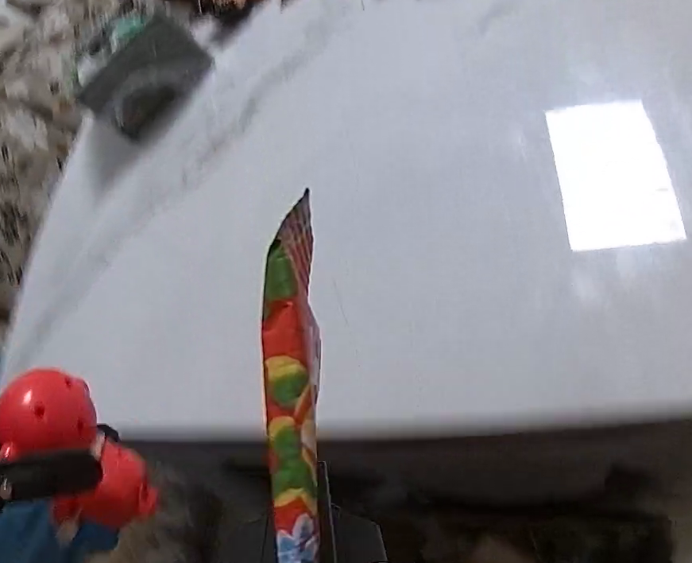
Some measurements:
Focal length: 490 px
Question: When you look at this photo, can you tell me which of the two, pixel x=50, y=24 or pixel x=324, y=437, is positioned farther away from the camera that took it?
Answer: pixel x=50, y=24

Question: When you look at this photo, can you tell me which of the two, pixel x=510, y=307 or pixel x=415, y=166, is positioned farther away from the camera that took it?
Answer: pixel x=415, y=166

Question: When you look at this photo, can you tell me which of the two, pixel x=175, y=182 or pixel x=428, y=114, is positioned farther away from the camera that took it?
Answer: pixel x=175, y=182

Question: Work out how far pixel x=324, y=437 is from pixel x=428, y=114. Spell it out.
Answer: two hundred six millimetres

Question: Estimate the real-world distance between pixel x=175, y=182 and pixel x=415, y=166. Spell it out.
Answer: two hundred thirty-six millimetres

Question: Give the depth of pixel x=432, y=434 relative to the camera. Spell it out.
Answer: two hundred sixteen millimetres

